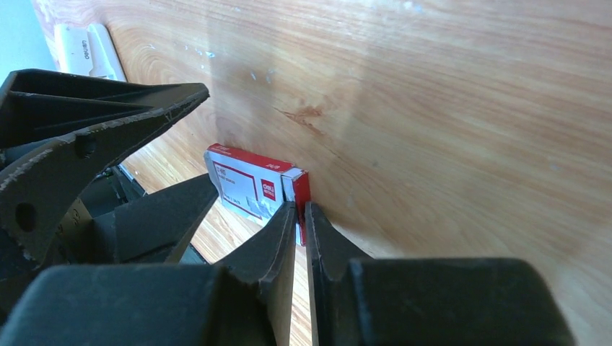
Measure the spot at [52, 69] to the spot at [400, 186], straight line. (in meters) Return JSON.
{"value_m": 0.718}
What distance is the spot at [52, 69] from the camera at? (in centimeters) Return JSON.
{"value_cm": 57.8}
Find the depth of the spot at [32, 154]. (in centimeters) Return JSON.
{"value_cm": 9.0}
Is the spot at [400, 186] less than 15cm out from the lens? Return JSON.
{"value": true}
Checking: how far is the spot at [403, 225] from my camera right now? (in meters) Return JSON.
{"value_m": 0.115}
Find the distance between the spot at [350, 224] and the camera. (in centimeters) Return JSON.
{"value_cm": 13.7}
